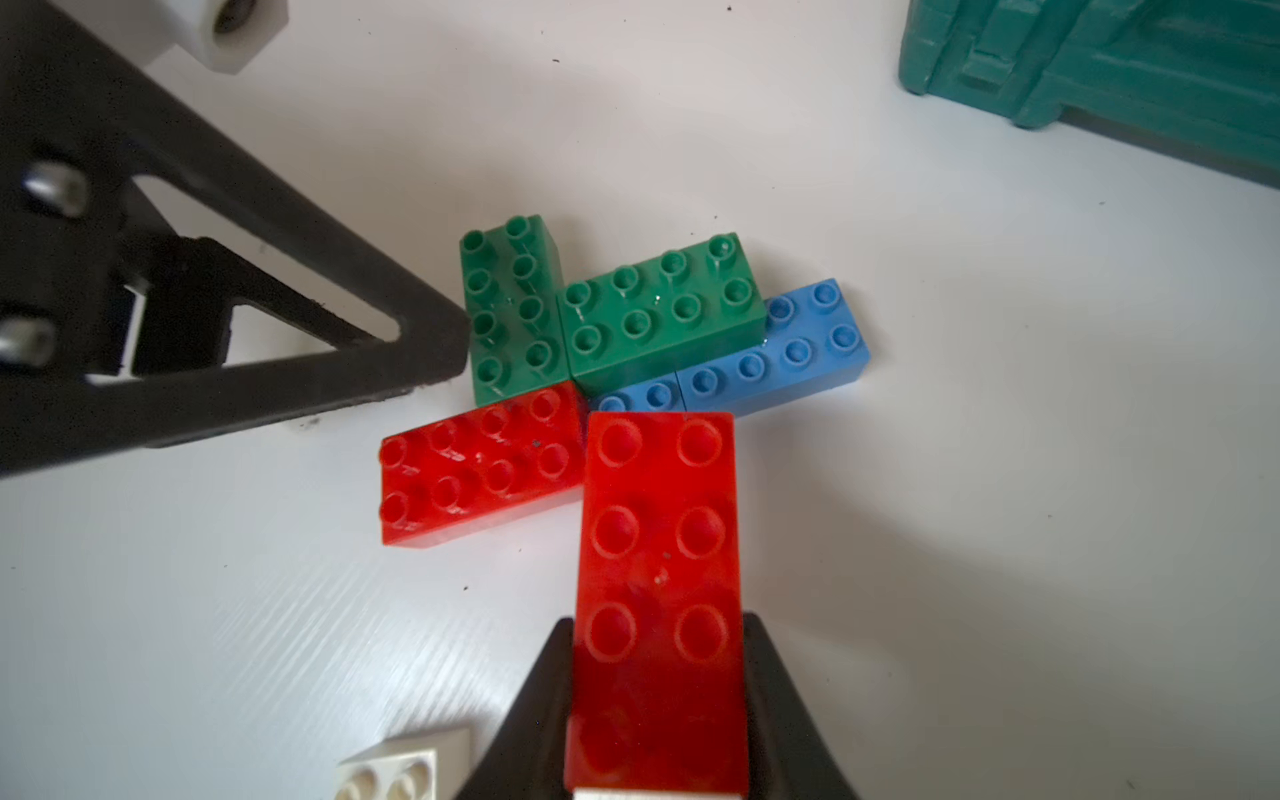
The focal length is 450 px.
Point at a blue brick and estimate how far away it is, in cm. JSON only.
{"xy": [811, 357], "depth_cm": 15.0}
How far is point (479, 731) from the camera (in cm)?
14.4
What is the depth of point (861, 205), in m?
0.190
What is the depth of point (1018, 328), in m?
0.165
